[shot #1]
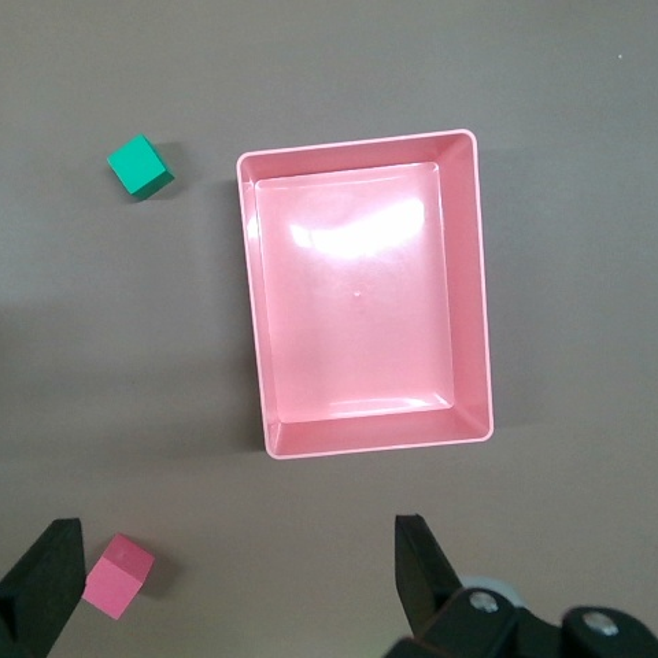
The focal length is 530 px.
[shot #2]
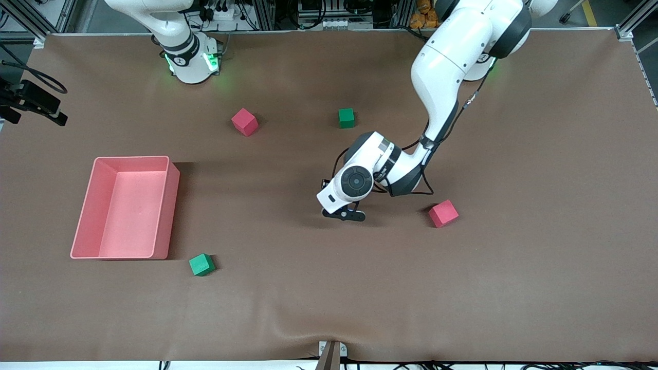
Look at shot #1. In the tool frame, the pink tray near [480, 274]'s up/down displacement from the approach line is 7.3 centimeters up.
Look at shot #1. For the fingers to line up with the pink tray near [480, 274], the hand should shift 22.3 centimeters right.
